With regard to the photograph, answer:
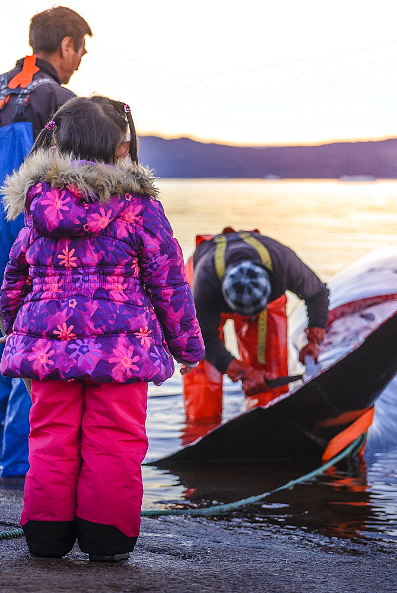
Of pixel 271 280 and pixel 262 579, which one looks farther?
pixel 271 280

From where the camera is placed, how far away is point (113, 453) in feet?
13.8

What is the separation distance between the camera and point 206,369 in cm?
996

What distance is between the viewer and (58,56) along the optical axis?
6.19 metres

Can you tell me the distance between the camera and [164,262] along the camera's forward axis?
4317 mm

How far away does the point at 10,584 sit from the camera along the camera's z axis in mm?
3680

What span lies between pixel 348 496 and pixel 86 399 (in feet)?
11.2

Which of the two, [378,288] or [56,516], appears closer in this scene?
[56,516]

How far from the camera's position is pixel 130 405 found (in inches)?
168

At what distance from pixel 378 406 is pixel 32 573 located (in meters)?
6.39

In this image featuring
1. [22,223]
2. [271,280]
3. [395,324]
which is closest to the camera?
[22,223]

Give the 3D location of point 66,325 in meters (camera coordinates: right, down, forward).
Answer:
(-0.37, 0.08, 4.10)

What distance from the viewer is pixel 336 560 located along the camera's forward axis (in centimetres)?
493

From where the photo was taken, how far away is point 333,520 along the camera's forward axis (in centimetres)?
657

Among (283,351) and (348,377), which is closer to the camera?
(348,377)

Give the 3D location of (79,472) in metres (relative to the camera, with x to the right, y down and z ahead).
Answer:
(-0.35, 0.52, 4.30)

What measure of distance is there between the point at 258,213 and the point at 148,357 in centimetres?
6553

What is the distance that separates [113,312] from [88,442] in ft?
1.29

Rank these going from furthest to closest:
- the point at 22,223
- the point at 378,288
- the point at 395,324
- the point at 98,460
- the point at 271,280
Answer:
the point at 378,288 > the point at 271,280 > the point at 395,324 > the point at 22,223 > the point at 98,460

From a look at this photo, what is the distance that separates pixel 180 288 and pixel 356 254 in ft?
99.1

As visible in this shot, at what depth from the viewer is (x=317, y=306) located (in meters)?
8.93

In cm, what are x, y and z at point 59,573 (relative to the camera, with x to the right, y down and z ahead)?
(-37, 75, 393)

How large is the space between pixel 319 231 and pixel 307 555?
1700 inches
